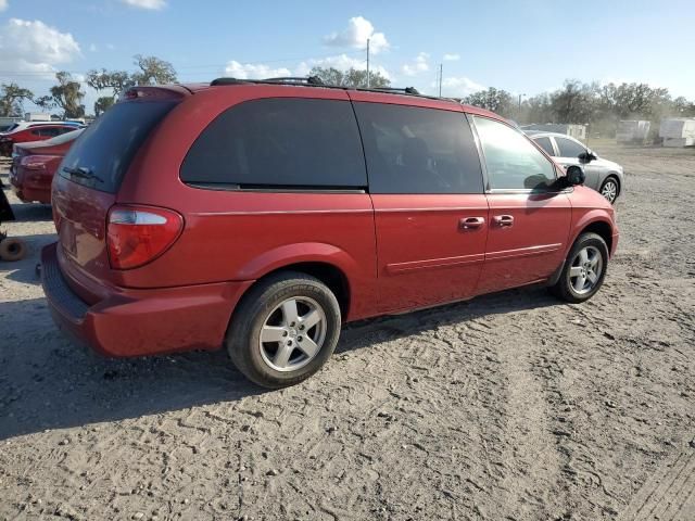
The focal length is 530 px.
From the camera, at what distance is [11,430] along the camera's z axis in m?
2.86

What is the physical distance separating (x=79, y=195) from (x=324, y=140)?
4.80ft

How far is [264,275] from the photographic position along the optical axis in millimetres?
3074

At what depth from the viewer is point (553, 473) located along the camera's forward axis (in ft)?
8.67

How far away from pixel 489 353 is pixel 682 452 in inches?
54.9

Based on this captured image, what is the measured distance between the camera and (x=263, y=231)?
9.80 feet

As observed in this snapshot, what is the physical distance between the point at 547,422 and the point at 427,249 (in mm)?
1368

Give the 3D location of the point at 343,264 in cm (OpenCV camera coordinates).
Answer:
(-2, 2, 336)

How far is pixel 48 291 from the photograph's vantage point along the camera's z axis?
3.27 m

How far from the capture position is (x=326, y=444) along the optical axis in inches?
111

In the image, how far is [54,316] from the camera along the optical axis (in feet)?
10.2

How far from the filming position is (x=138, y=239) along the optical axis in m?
2.66

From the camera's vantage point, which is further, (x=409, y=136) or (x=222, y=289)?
(x=409, y=136)

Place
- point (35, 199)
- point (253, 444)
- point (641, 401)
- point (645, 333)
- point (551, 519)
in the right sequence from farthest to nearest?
point (35, 199) → point (645, 333) → point (641, 401) → point (253, 444) → point (551, 519)

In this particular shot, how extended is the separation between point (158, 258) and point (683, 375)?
11.8ft

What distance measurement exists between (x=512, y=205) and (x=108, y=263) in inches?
117

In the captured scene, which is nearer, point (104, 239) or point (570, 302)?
point (104, 239)

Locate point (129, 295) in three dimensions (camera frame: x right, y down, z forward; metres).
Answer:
(-1.12, 0.18, 2.72)

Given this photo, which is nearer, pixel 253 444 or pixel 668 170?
pixel 253 444

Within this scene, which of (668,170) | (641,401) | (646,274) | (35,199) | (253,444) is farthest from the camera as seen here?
(668,170)

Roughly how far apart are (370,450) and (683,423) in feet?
6.21

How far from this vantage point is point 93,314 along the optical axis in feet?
8.87

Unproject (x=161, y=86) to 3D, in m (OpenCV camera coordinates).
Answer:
(-1.14, -1.07, 3.23)
